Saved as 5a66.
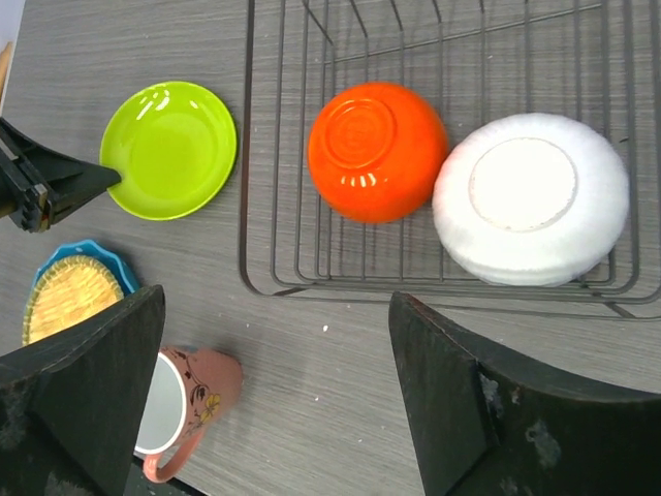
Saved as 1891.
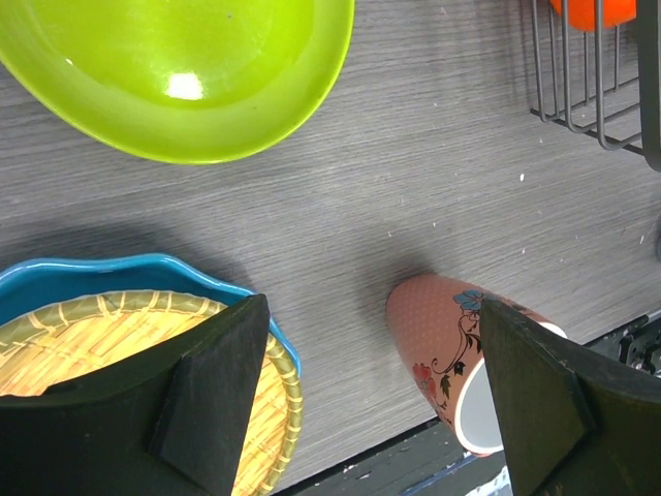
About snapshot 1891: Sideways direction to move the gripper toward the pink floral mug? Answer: right
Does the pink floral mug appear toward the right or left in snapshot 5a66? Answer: left
